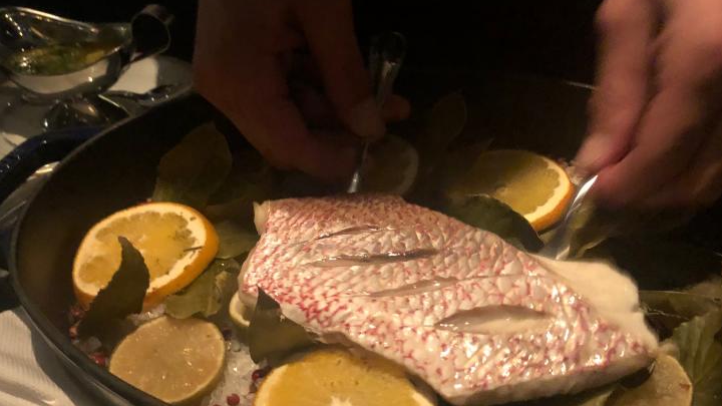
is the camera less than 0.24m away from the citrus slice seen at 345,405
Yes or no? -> no
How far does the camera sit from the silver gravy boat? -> 0.634m from the camera.
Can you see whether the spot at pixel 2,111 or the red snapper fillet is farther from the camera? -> the spot at pixel 2,111
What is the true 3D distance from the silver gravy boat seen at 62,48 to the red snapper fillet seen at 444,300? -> About 0.375m.
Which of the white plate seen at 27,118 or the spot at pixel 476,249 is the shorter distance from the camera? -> Going with the spot at pixel 476,249.
